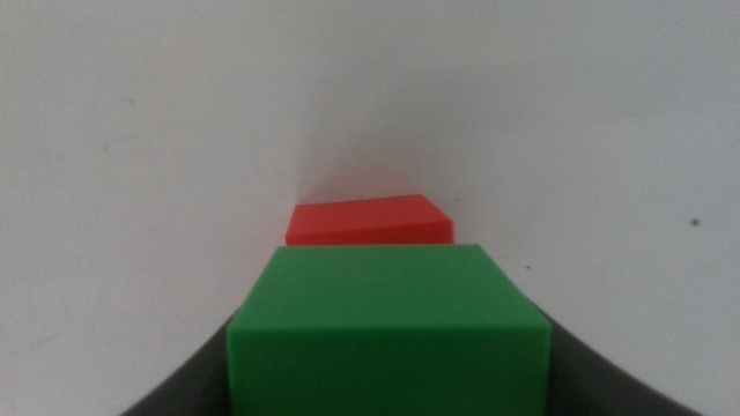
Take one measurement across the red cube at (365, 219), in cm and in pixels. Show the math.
True size ~ 5.3 cm
Edges: (290, 220), (450, 219)
Size in the image = sqrt((450 - 290)**2 + (220 - 219)**2) = 160 px
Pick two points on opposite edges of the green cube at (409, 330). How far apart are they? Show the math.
True size ~ 5.7 cm
Edges: (227, 330), (550, 330)
Size in the image = 550 - 227 = 323 px
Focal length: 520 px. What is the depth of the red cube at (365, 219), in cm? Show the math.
Distance from the camera = focal length * true size / size in the image = 520 * 5.3 / 160 = 17.2 cm
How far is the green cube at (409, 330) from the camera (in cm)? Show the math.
Distance from the camera = focal length * true size / size in the image = 520 * 5.7 / 323 = 9.2 cm
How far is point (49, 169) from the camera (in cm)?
18.5
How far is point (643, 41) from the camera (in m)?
0.193
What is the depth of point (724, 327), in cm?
21.4
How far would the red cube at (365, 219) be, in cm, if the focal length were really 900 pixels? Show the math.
Distance from the camera = focal length * true size / size in the image = 900 * 5.3 / 160 = 29.8 cm
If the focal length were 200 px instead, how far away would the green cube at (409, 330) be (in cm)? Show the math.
Distance from the camera = focal length * true size / size in the image = 200 * 5.7 / 323 = 3.5 cm
